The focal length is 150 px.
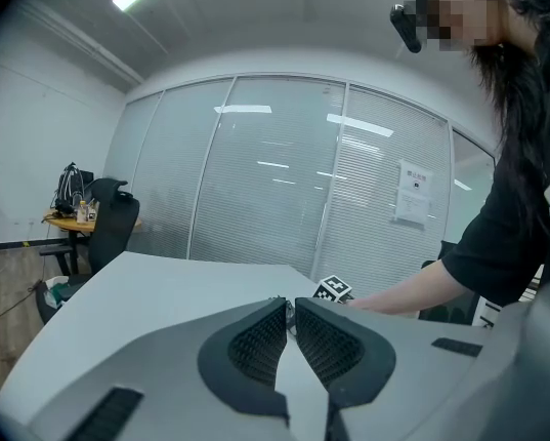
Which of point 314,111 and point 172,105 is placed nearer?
point 314,111

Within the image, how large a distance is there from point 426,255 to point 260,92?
1985 mm

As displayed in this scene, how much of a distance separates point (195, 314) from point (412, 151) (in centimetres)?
166.4

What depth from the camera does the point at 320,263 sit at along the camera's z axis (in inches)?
42.14

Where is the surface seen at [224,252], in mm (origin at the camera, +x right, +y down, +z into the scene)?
(-405, 258, 1212)

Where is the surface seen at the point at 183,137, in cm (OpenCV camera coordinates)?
(-87.7, -78.2, 128.5)

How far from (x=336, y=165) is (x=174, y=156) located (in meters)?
1.44

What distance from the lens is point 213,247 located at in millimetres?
1230

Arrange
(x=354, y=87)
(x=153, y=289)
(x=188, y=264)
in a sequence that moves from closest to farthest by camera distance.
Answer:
(x=153, y=289) < (x=188, y=264) < (x=354, y=87)

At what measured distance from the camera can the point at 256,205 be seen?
1.16 meters

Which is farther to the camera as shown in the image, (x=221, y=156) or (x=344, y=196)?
(x=221, y=156)

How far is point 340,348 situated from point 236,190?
1.22m

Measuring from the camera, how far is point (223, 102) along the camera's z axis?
3.991ft

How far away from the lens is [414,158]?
3.014 ft

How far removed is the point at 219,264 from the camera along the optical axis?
30.78 inches

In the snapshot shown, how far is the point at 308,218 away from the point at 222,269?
26.24 inches

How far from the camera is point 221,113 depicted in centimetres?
122.0

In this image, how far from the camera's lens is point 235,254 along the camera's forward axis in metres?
1.20

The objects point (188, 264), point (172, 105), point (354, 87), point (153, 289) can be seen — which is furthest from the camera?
point (172, 105)

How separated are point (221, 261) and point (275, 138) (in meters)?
1.06

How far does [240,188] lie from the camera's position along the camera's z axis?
1187mm

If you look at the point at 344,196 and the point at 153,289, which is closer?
the point at 153,289

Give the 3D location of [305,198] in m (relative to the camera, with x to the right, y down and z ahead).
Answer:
(0.221, -0.161, 1.096)
